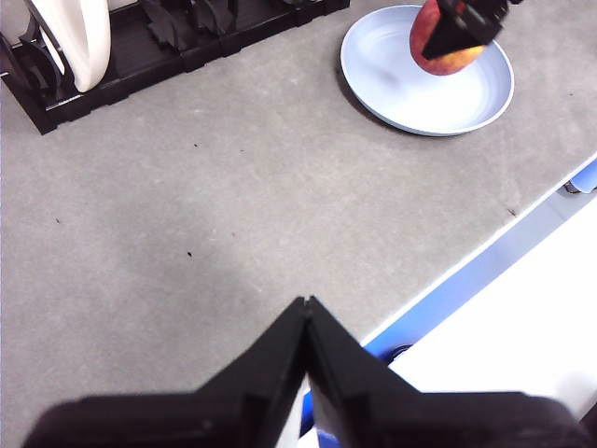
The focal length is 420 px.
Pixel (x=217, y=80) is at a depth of 477 mm.
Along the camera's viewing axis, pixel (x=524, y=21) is 565 mm out.
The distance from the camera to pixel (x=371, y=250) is 399 mm.
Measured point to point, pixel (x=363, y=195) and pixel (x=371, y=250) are 60 mm apart.
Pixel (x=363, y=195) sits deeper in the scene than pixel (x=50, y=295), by 70 mm.
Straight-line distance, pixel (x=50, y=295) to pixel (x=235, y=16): 343 mm.
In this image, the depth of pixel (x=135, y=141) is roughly 431 mm.
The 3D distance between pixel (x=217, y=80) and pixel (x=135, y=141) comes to 116 mm.
